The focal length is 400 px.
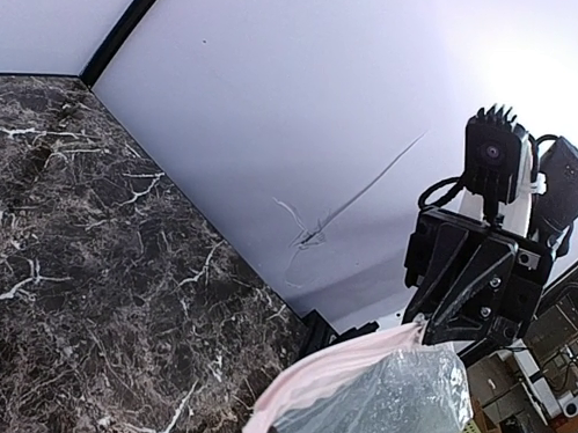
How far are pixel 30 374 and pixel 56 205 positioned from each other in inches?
9.59

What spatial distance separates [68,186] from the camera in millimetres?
500

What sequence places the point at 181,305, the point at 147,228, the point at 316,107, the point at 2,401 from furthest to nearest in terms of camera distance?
the point at 316,107 > the point at 147,228 > the point at 181,305 > the point at 2,401

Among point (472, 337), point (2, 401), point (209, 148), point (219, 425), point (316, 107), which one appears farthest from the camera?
point (209, 148)

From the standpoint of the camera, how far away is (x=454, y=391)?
0.205 m

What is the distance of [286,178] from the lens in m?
0.767

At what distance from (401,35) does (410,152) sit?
21.6cm

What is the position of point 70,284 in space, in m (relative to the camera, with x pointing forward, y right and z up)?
(0.398, -0.247, -0.076)

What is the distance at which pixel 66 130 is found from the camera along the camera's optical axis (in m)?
0.579

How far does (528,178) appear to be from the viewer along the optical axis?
21.8 centimetres

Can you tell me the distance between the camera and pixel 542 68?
1.981 feet

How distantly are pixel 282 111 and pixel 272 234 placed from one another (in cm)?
24.3

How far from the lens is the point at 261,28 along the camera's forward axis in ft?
2.325

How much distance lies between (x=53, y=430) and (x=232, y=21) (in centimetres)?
73.5

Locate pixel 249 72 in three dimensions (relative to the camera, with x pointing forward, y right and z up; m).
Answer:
(0.734, -0.072, 0.279)

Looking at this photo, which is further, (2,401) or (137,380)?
(137,380)

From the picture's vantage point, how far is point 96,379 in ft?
1.126

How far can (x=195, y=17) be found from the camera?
2.399ft

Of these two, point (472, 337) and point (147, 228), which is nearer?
point (472, 337)

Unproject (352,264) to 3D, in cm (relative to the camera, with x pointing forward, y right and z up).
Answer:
(77.8, 12.7, -9.4)

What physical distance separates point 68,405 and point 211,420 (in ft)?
0.582

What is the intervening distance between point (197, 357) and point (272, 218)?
37.0 centimetres

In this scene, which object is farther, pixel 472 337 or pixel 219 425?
pixel 219 425
